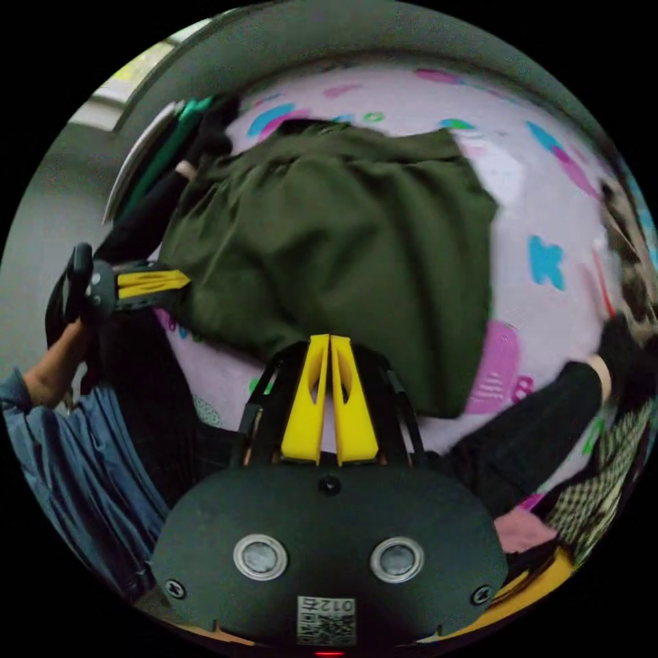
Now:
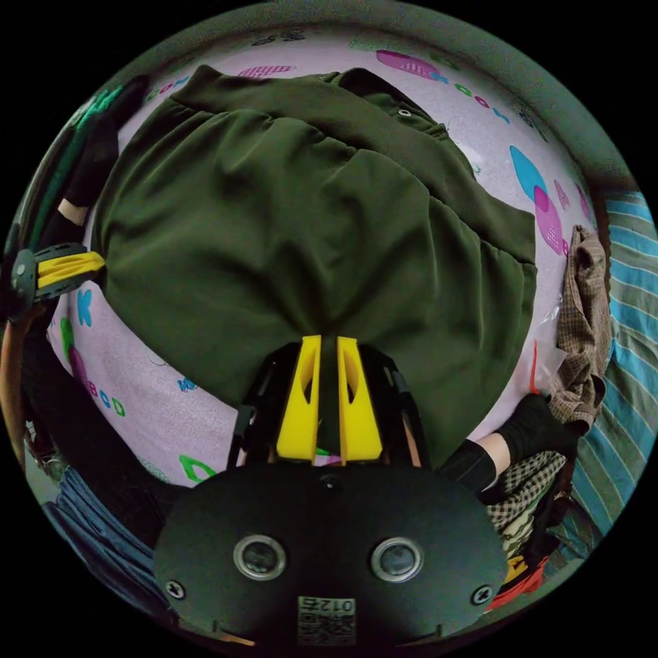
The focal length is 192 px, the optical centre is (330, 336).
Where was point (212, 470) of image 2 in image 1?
hidden
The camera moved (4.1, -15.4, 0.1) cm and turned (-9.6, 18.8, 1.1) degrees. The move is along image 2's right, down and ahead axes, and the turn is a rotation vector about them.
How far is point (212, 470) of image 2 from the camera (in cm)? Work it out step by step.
Match in image 1: hidden, so can't triangulate
Depth ≈ 21.3 cm
